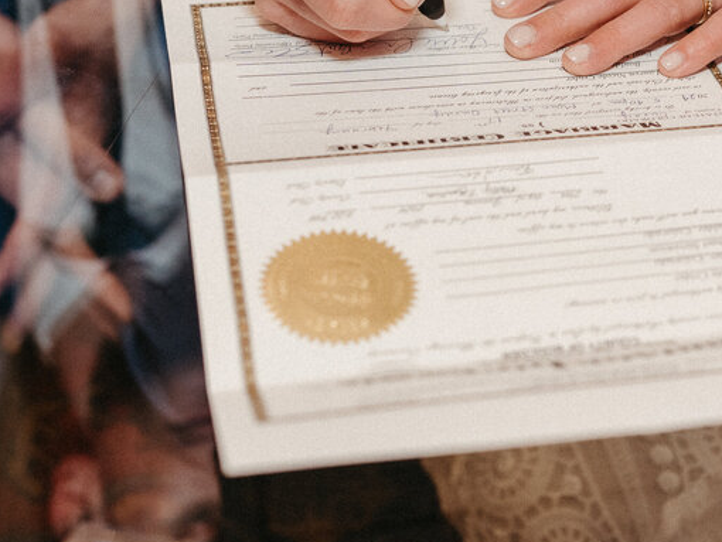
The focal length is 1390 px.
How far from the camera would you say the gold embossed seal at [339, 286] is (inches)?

Roughly 16.3 inches

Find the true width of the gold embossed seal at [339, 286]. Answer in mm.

Roughly 45 millimeters

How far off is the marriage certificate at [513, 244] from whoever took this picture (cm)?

Roughly 43.3 centimeters

